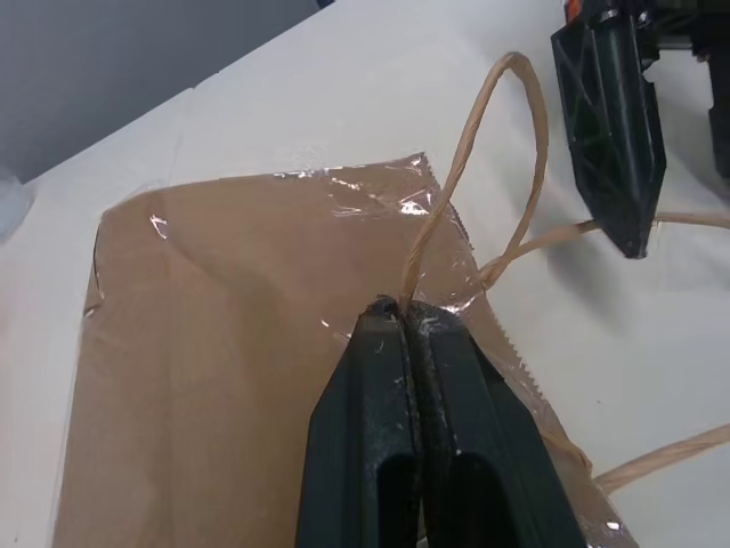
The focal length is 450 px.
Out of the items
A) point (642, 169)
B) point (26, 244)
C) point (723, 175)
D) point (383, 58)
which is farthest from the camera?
point (26, 244)

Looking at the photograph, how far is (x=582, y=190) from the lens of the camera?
15.5cm

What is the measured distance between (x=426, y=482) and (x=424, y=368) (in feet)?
0.055

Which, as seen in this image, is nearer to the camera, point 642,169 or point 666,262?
point 642,169

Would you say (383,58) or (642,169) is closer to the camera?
(642,169)

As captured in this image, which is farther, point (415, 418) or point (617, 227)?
point (617, 227)

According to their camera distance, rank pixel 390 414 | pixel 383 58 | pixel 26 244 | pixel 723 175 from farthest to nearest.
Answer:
pixel 26 244, pixel 383 58, pixel 723 175, pixel 390 414

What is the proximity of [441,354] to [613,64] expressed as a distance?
11.7cm

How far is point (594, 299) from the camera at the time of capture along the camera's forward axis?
0.178 meters

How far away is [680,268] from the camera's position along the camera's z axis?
0.171 metres

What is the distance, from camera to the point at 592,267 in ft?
0.606

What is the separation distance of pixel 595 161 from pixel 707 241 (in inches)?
2.71

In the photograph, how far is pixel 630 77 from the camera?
0.434 feet

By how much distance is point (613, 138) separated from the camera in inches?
5.28

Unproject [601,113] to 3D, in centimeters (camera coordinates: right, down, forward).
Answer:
(7.3, -5.0, 13.8)

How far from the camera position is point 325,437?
62mm

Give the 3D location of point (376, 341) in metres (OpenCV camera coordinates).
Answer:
(0.002, 0.011, 0.076)

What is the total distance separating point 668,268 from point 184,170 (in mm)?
389

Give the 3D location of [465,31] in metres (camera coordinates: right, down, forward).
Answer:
(0.077, -0.185, 0.337)

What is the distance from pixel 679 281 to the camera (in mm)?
169

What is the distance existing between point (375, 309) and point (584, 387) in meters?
0.112

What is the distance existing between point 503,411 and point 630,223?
3.94 inches

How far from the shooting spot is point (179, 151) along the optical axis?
0.450 meters
